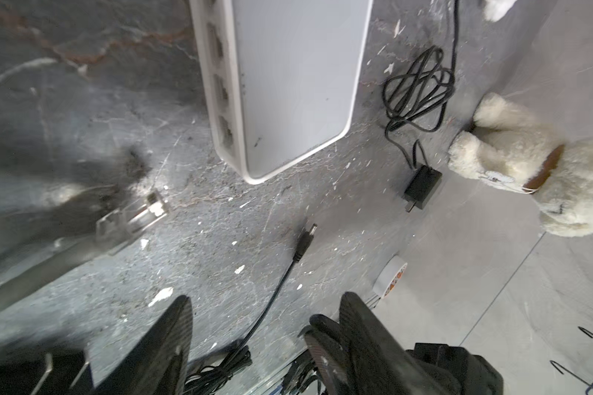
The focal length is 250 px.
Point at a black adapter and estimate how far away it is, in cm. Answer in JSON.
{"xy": [424, 183], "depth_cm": 34.7}
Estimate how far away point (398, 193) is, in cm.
34.1
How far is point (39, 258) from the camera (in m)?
0.085
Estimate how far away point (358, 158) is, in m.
0.211
